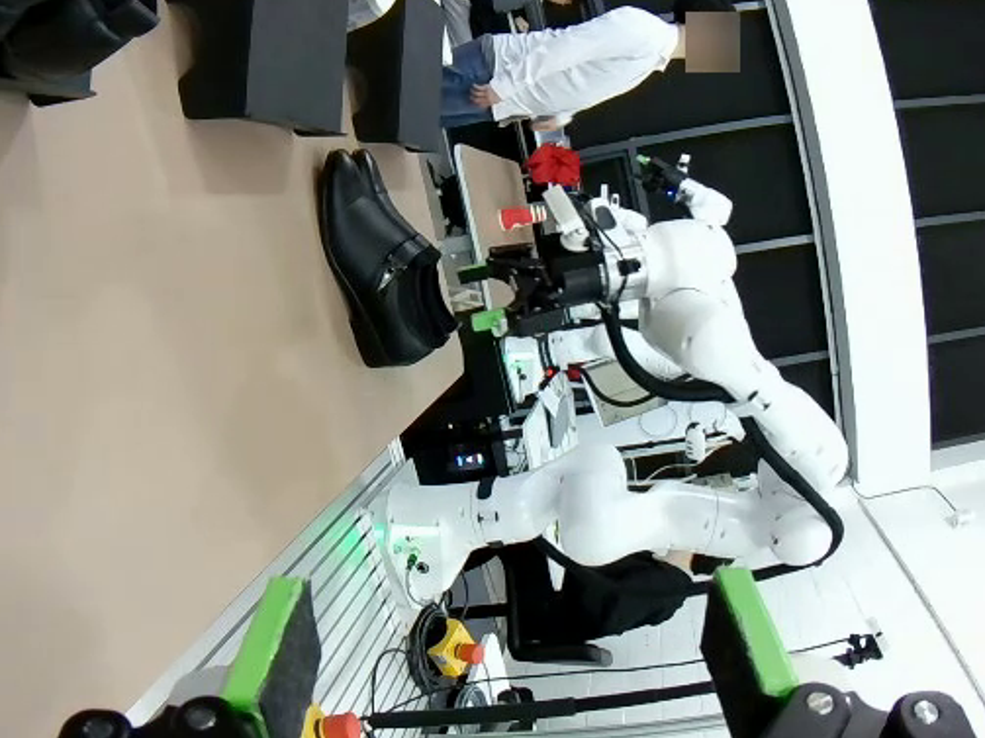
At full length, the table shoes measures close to 27 cm.
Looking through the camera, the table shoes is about 80 cm away.
